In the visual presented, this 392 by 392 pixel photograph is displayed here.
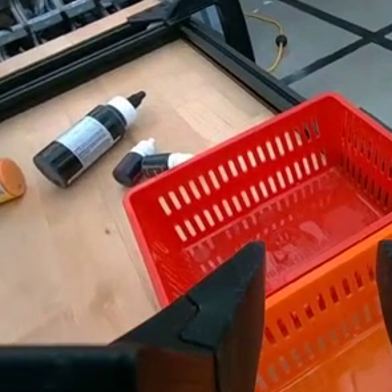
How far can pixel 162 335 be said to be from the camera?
2.48 inches

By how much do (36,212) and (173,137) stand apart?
0.128 meters

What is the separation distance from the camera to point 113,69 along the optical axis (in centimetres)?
53.3

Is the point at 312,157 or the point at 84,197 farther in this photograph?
the point at 84,197

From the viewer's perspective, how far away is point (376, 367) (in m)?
0.197

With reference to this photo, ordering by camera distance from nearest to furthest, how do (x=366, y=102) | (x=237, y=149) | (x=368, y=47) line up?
1. (x=237, y=149)
2. (x=366, y=102)
3. (x=368, y=47)

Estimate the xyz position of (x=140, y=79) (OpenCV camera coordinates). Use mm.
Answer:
(-60, -131, 497)

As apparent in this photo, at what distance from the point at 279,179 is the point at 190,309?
0.231m

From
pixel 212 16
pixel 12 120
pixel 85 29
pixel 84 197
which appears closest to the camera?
pixel 84 197

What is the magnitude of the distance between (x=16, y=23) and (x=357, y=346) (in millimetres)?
2054

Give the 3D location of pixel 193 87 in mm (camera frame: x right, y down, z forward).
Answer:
(-1, -112, 447)

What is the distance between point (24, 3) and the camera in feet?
6.181

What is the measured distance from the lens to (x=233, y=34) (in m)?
0.570

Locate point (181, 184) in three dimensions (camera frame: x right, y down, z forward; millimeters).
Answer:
(-8, -8, 274)

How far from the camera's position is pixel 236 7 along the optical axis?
548mm

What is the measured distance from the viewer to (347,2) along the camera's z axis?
224.3 centimetres

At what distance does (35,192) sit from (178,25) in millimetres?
263

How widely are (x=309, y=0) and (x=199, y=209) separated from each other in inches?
97.89

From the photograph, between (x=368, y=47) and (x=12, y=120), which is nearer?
(x=12, y=120)

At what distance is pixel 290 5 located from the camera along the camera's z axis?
2426 millimetres

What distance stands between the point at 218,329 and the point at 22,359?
31 millimetres

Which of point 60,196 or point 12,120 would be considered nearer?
point 60,196

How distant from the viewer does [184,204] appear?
28.2 cm
